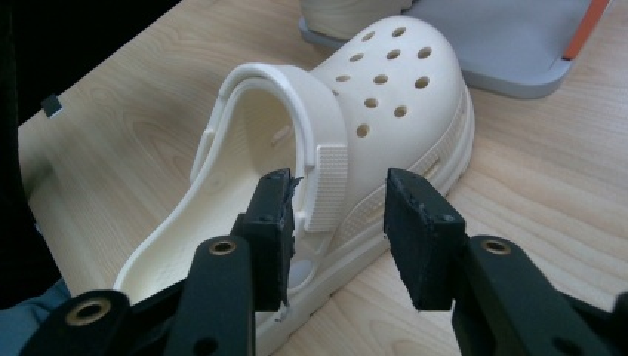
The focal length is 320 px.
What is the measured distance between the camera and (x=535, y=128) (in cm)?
20.7

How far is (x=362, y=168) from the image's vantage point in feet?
0.50

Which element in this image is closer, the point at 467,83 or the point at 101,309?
the point at 101,309

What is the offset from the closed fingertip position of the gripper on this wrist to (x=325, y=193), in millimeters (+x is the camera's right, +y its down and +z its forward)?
(-4, 0, 21)

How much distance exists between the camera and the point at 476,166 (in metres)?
0.20

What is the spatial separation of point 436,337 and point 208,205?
0.14 metres

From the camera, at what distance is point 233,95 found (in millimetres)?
154

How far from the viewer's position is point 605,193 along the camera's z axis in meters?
0.17

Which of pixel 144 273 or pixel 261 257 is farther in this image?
pixel 144 273

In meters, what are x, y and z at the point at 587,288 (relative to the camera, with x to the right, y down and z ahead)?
(0.132, 0.053, 0.154)

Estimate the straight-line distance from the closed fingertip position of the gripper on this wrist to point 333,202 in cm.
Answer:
2.5

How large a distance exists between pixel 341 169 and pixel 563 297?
89 millimetres

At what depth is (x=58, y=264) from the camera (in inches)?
10.27

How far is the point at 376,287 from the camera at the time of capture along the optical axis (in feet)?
0.59

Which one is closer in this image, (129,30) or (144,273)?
(144,273)

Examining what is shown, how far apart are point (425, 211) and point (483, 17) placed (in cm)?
25.9

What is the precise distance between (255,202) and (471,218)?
15.0 cm

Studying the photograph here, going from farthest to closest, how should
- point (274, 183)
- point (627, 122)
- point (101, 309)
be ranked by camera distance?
1. point (627, 122)
2. point (274, 183)
3. point (101, 309)

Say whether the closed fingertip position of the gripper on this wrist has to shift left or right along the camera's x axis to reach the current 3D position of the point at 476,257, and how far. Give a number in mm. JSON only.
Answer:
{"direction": "right", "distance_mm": 25}

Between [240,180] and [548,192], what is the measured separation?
0.588ft

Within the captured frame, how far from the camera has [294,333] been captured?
180mm

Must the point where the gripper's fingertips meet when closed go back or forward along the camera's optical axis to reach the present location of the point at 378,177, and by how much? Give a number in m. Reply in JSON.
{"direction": "forward", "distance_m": 0.046}

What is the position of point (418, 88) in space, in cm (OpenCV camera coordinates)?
(5.8, -5.0, 17.9)

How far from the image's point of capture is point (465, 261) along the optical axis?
0.07 metres

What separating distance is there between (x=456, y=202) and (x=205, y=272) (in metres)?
0.17

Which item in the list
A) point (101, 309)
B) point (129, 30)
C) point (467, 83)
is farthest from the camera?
point (129, 30)

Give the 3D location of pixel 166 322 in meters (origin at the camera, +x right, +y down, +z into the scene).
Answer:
(-0.029, 0.029, 0.064)
